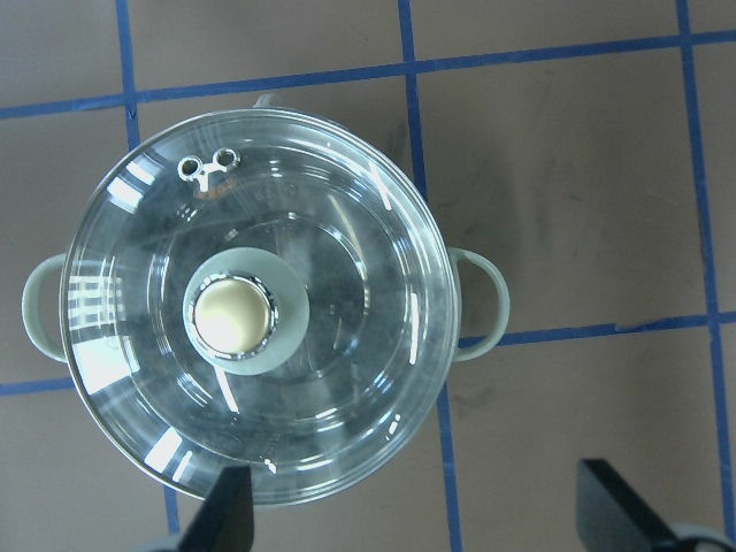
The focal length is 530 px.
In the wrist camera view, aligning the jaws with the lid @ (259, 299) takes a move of 7 centimeters to the left and 4 centimeters up.
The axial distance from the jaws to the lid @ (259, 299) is 11 centimeters.
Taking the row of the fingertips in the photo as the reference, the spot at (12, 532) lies below it.
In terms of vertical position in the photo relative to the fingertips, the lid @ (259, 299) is further up.
